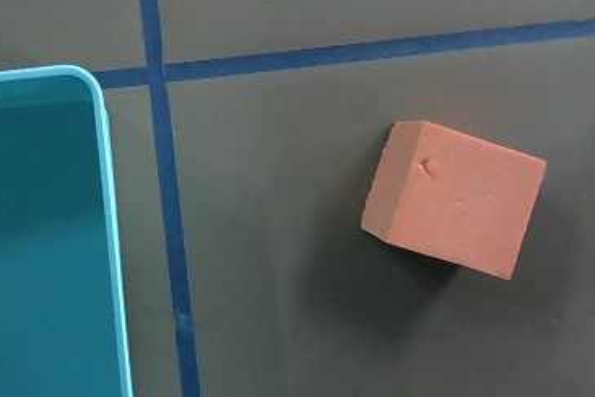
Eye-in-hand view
The orange cube is roughly 8 centimeters across.
